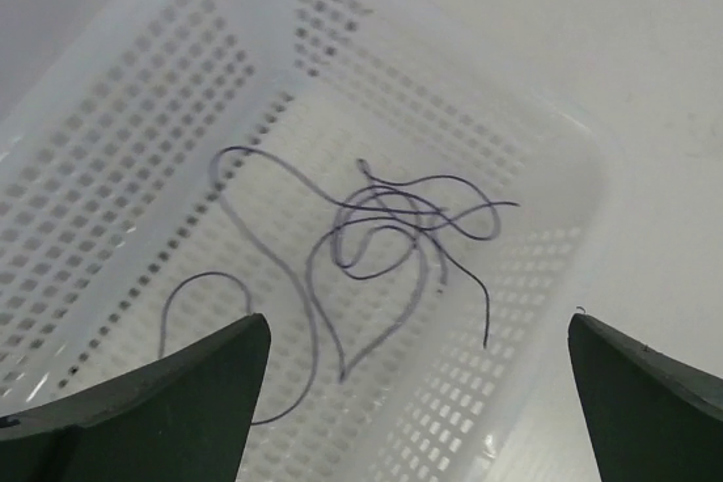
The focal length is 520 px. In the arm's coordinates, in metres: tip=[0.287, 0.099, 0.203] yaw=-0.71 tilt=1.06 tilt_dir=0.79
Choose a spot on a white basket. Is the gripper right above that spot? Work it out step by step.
White basket: pixel (301, 53)
Going straight down, the gripper lands at: (368, 349)
Gap right in the picture ≈ -0.046 m
Gap up in the picture ≈ 0.187 m
Picture right, in the arm's axes = (cos(yaw), sin(yaw)) = (cos(-0.71), sin(-0.71)) = (0.758, -0.652)
Picture up, in the arm's axes = (-sin(yaw), cos(yaw)) = (0.652, 0.758)
Move = gap right × picture right + gap up × picture up = -0.046 × (0.758, -0.652) + 0.187 × (0.652, 0.758) = (0.087, 0.172) m
Goal = tip + move = (0.287, 0.099) + (0.087, 0.172) = (0.374, 0.271) m
Length of the move = √(0.087² + 0.172²) = 0.193 m
Lined up (within 0.02 m)? 0.193 ≥ 0.02, so no
